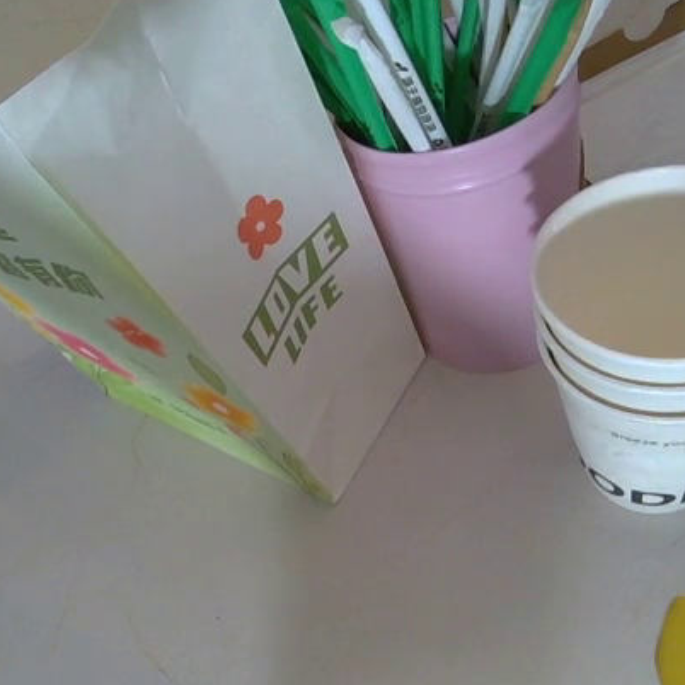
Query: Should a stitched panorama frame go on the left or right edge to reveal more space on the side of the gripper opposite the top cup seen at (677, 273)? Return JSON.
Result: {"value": "left"}
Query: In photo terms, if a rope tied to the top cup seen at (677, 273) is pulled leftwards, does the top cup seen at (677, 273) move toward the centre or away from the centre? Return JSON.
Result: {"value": "toward the centre"}
